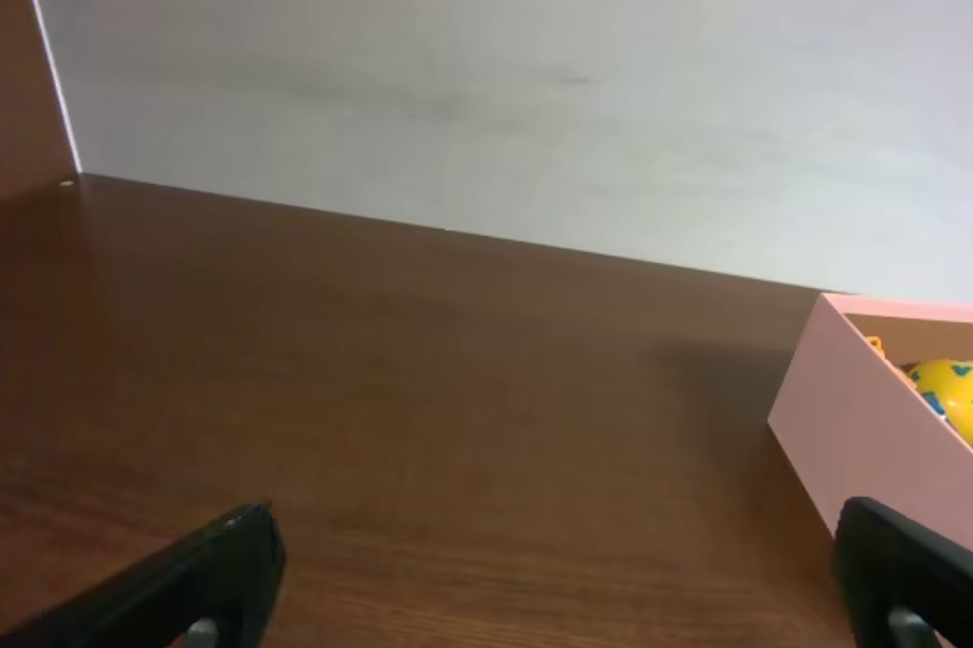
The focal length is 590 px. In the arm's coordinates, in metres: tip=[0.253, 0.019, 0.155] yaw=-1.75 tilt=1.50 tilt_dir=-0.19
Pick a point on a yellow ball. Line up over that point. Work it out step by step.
Yellow ball: at (963, 387)
Where the gripper would land: below the image
Error right in the image ≈ 0.258 m
Error up in the image ≈ 0.218 m
Image right, in the arm's axes = (cos(yaw), sin(yaw)) = (cos(-1.75), sin(-1.75)) = (-0.178, -0.984)
Image up, in the arm's axes = (-sin(yaw), cos(yaw)) = (0.984, -0.178)
Move = error right × image right + error up × image up = 0.258 × (-0.178, -0.984) + 0.218 × (0.984, -0.178) = (0.169, -0.293) m
Target = tip + move = (0.253, 0.019) + (0.169, -0.293) = (0.422, -0.274) m
Length of the move = √(0.169² + (-0.293)²) = 0.338 m
Lined up already (within 0.02 m)? 0.338 ≥ 0.02, so no
